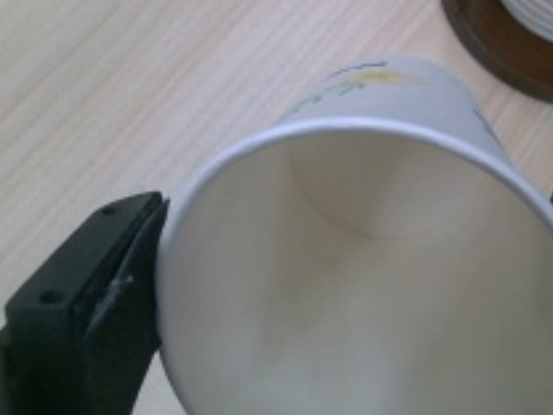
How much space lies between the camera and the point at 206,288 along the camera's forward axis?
0.319 feet

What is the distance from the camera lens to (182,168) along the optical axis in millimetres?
208

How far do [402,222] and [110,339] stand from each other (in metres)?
0.098

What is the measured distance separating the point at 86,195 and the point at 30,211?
2.1cm

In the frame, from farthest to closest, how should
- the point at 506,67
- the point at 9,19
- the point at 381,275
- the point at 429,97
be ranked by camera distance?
the point at 9,19
the point at 506,67
the point at 381,275
the point at 429,97

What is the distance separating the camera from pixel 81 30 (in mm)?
219

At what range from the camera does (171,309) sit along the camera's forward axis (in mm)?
88

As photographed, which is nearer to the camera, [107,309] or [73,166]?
[107,309]

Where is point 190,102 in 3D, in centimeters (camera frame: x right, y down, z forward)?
(-3.1, -3.9, 21.2)

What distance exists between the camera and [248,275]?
0.366 feet

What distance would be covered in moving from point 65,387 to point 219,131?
149 millimetres

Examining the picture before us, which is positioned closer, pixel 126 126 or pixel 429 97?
pixel 429 97

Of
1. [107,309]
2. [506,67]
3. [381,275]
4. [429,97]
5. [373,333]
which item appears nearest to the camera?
[107,309]

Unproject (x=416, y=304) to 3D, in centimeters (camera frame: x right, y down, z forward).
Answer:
(3.0, 2.1, 12.4)

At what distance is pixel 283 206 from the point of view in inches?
5.48

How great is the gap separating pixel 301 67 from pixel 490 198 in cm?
10.3

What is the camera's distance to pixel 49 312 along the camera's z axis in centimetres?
6.5

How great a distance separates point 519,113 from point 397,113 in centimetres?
15.0

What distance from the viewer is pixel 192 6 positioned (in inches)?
8.59

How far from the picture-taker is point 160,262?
8.6 cm

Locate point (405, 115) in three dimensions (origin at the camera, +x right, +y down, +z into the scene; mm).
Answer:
(17, -12, 73)

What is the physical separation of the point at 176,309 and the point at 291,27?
0.497 ft

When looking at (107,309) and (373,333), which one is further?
(373,333)
